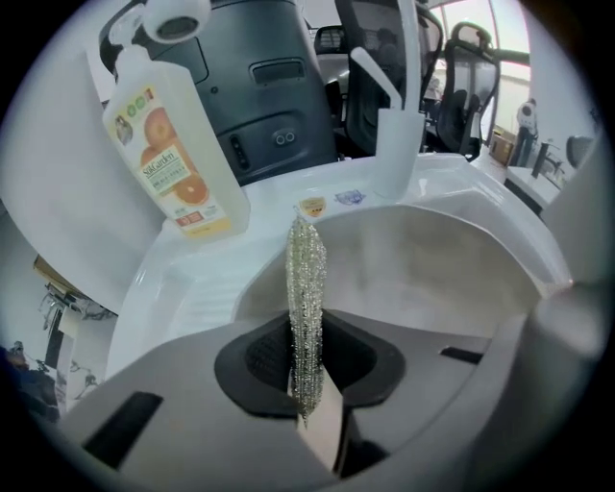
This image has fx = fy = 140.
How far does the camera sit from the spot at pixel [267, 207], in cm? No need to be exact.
about 22 centimetres
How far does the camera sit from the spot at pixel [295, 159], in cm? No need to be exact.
about 36 centimetres
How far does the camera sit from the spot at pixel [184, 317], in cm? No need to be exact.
about 17 centimetres
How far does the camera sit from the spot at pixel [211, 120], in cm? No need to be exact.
about 23 centimetres
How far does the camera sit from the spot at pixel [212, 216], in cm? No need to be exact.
about 16 centimetres
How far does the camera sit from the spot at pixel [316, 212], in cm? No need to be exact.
about 20 centimetres
